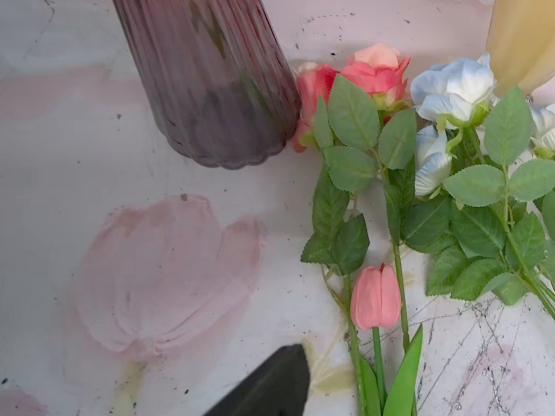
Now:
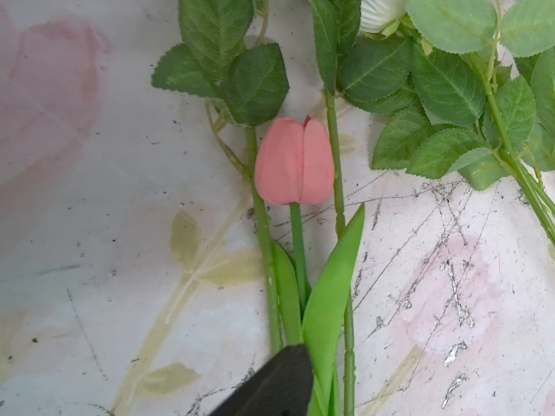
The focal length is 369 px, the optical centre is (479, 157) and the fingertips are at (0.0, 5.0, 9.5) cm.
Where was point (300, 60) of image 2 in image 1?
[376, 221]
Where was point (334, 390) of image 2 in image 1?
out of view
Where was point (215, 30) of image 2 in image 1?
[329, 216]
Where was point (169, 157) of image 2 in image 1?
[297, 300]
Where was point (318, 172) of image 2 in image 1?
[391, 303]
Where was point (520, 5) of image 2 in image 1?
[522, 168]
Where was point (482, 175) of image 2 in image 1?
[509, 293]
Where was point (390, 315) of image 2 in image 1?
out of view
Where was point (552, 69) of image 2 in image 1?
out of view
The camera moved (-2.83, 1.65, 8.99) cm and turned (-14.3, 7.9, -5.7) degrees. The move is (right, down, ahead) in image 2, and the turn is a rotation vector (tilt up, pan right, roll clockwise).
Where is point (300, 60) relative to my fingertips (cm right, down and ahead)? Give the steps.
Match in image 1: (376, 221)
Lens distortion: small, but non-square pixels can throw off triangulation
Depth by eye ≈ 22.5 cm
Right of the camera ≈ -10.9 cm
Down from the camera ≈ -5.5 cm
Offset = (right, down, depth) - fingertips = (-10.9, -5.5, 22.5) - (0.0, 5.0, 9.5) = (-10.9, -10.5, 13.0) cm
Would closing now pinch that exact spot? no
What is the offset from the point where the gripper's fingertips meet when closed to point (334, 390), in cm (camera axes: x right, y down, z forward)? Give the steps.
Match in image 1: out of view, so can't triangulate
Depth by eye ≈ 19.0 cm
Right of the camera ≈ -7.4 cm
Down from the camera ≈ 11.3 cm
Offset = (right, down, depth) - fingertips = (-7.4, 11.3, 19.0) - (0.0, 5.0, 9.5) = (-7.4, 6.3, 9.5) cm
Would closing now pinch that exact spot? no
